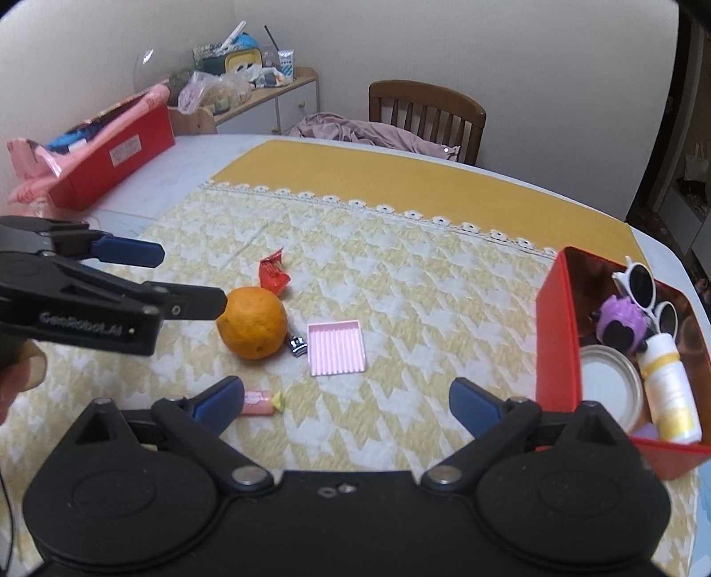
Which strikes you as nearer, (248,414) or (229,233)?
(248,414)

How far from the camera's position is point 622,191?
2.914ft

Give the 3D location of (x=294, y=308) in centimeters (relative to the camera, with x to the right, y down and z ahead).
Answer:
(-4.8, 0.4, 29.0)

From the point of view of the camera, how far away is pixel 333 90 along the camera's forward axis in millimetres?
1060

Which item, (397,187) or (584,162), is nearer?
(397,187)

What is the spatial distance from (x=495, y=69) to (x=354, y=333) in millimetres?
1078

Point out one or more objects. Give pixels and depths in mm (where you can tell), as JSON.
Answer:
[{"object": "white bottle", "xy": [671, 391]}, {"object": "small pink candy", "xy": [260, 402], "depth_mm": 214}, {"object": "round lid", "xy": [609, 382], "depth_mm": 183}, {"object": "purple toy", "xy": [618, 322], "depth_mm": 212}, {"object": "flat pink tray", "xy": [338, 349], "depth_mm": 259}, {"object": "nail clipper", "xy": [298, 345], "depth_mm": 255}]

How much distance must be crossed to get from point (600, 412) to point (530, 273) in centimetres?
28.6

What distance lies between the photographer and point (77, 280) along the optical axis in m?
0.099

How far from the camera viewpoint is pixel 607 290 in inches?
10.18

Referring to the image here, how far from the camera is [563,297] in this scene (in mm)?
220

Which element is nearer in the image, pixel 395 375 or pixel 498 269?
pixel 395 375

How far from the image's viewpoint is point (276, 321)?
0.760ft

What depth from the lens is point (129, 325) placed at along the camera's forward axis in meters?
0.105

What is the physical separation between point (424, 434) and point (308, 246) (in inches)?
8.82

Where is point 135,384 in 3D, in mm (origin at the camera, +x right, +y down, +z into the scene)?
(-181, 69, 233)

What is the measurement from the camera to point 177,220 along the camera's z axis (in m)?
0.396

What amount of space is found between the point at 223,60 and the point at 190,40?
0.178 meters
